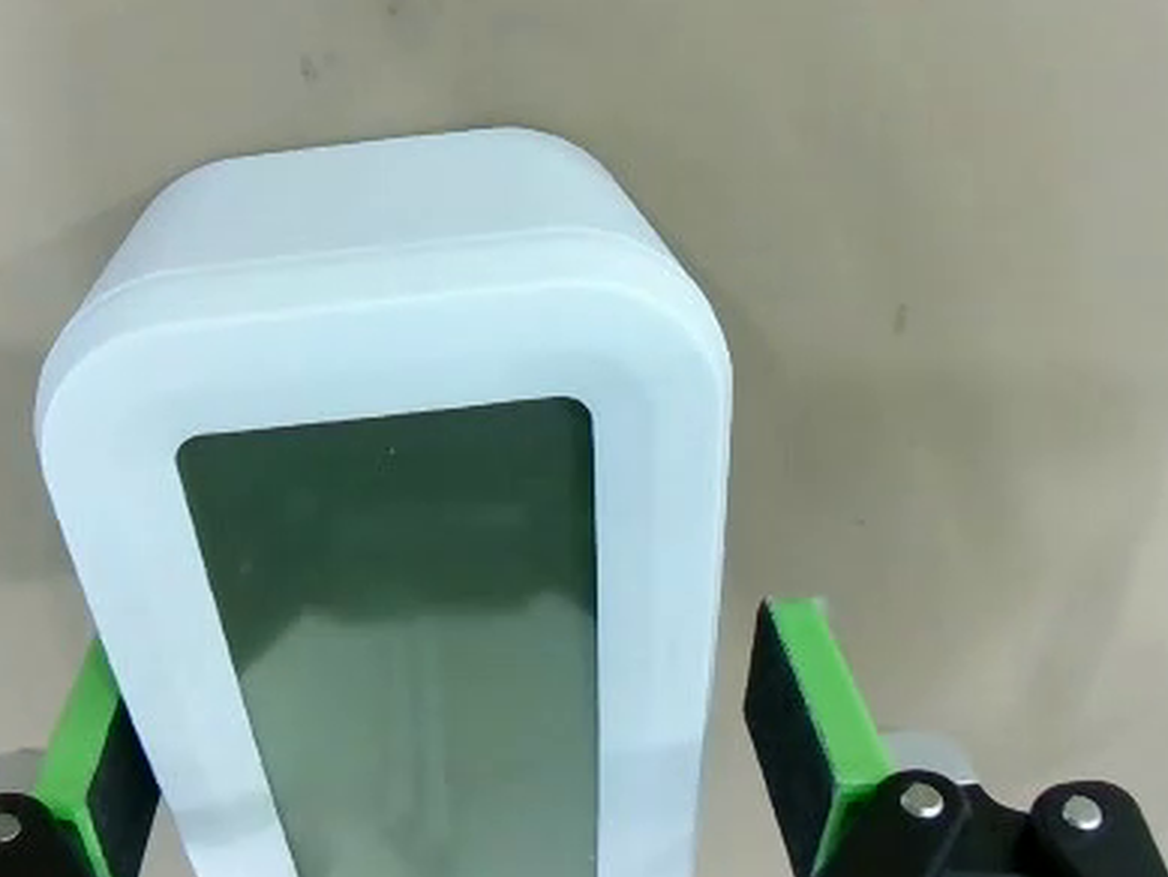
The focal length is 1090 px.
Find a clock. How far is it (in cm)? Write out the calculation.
Pixel: (385, 482)
Opposite edges: (79, 570), (718, 554)
Apparent size = sqrt((718 - 79)**2 + (570 - 554)**2) = 639 px
Real size ~ 6.7 cm
Depth = focal length * real size / apparent size = 1090 * 6.7 / 639 = 11.4 cm
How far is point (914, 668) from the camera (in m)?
0.191
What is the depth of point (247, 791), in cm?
12.5
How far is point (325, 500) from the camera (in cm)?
10.6
